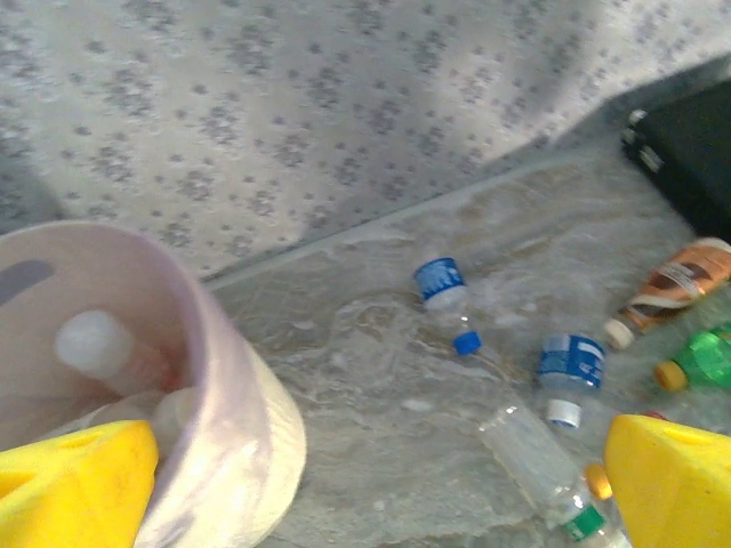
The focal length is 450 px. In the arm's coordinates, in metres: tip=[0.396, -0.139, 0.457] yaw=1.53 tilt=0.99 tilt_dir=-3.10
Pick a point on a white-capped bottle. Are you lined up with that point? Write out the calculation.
White-capped bottle: pixel (103, 348)
Going straight down, the gripper lands at: (432, 522)
Error right in the image ≈ -0.274 m
Error up in the image ≈ 0.129 m
Image right, in the arm's axes = (cos(yaw), sin(yaw)) = (cos(1.53), sin(1.53)) = (0.041, 0.999)
Image up, in the arm's axes = (-sin(yaw), cos(yaw)) = (-0.999, 0.041)
Move = error right · image right + error up · image up = -0.274 · (0.041, 0.999) + 0.129 · (-0.999, 0.041) = (-0.140, -0.268) m
New position = tip + move = (0.396, -0.139) + (-0.140, -0.268) = (0.256, -0.407) m
Distance to move = √((-0.140)² + (-0.268)²) = 0.302 m
Lined up (within 0.02 m)? 0.302 ≥ 0.02, so no
